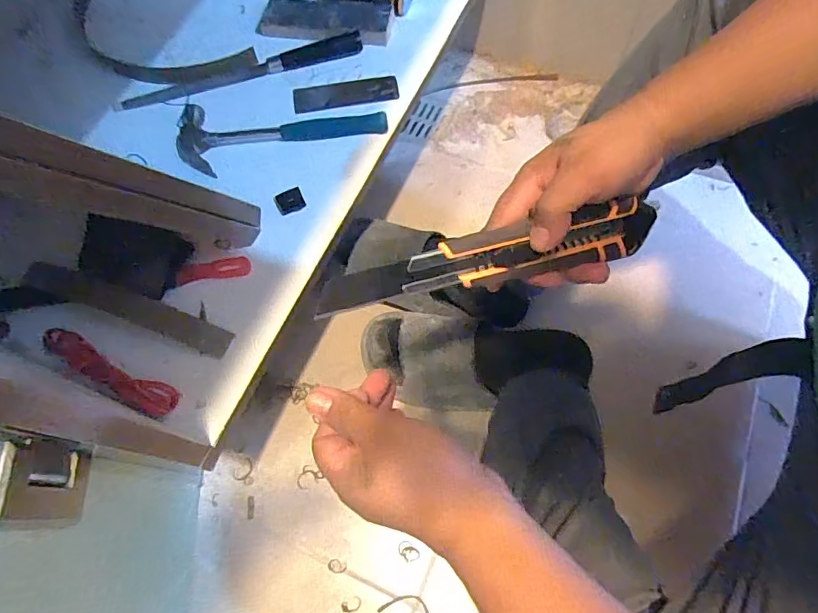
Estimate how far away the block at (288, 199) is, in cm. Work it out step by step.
Edge pixels: (276, 207), (303, 196)
Physical span across the line of sight ≈ 3.4 cm
Span in pixels = √((303 - 276)² + (207 - 196)²) = 29 px
Focal length ≈ 490 px
Depth = focal length · physical span / span in pixels = 490 · 3.4 / 29 = 57.4 cm
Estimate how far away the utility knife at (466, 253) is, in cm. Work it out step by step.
Edge pixels: (321, 288), (653, 222)
Physical span across the line of sight ≈ 23.5 cm
Span in pixels = √((653 - 321)² + (288 - 222)²) = 338 px
Depth = focal length · physical span / span in pixels = 490 · 23.5 / 338 = 34.1 cm
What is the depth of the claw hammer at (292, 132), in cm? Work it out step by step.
Edge pixels: (178, 125), (385, 133)
Physical span across the line of sight ≈ 25.7 cm
Span in pixels = √((385 - 178)² + (133 - 125)²) = 207 px
Depth = focal length · physical span / span in pixels = 490 · 25.7 / 207 = 60.8 cm
